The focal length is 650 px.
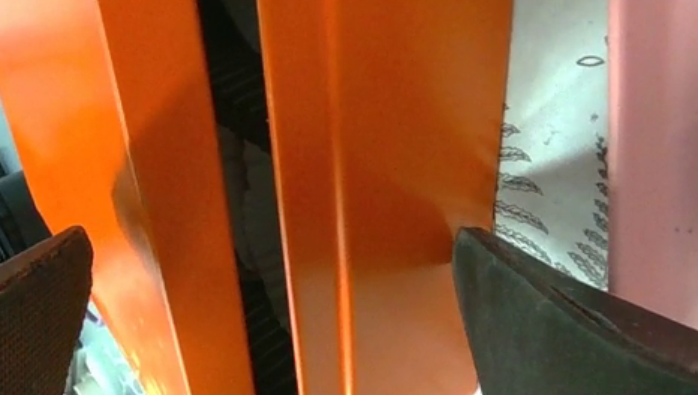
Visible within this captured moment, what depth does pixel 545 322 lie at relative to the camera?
100mm

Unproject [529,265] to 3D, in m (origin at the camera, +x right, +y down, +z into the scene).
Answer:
(0.030, 0.011, 0.116)

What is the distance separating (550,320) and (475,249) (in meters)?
0.04

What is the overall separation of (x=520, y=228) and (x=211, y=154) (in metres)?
0.08

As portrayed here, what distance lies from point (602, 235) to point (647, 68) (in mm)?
40

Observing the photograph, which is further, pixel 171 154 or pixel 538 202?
pixel 538 202

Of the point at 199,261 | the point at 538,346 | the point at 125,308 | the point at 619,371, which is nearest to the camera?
the point at 619,371

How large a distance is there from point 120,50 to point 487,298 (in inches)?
3.15

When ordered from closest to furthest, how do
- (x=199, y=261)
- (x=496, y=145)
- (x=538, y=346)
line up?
(x=538, y=346) → (x=199, y=261) → (x=496, y=145)

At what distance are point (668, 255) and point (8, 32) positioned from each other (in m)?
0.18

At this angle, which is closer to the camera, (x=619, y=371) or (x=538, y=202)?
(x=619, y=371)

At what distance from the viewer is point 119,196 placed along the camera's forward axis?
0.13 m

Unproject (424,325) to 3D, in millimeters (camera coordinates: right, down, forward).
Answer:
(17, 30, 158)

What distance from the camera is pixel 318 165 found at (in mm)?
112

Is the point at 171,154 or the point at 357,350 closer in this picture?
the point at 171,154

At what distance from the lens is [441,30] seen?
0.396 feet

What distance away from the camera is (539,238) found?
157 millimetres

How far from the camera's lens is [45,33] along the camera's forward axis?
13.8cm

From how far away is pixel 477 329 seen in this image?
0.435 feet

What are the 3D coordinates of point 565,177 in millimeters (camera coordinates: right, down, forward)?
(46, -5, 144)

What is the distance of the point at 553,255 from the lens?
0.16 metres

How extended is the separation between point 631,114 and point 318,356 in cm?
7.6

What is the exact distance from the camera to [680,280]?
0.13 m
